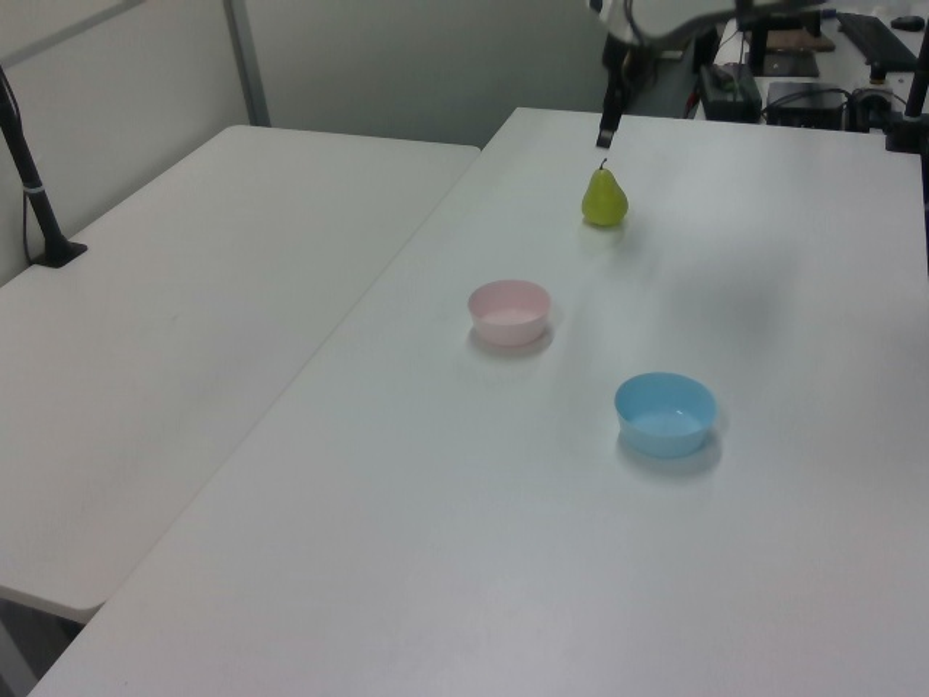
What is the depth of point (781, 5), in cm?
99.8
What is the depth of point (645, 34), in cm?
110.8
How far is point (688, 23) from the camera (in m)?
1.07
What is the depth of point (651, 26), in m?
1.09
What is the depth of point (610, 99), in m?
1.27
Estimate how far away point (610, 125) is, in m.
1.30
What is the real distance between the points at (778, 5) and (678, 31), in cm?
12.3
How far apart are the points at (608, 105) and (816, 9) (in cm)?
34.3
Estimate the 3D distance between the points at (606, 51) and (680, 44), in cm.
19.9
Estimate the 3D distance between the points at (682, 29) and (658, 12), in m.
0.04
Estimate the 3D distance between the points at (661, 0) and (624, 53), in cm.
18.5
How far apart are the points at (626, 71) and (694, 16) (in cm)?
21.6
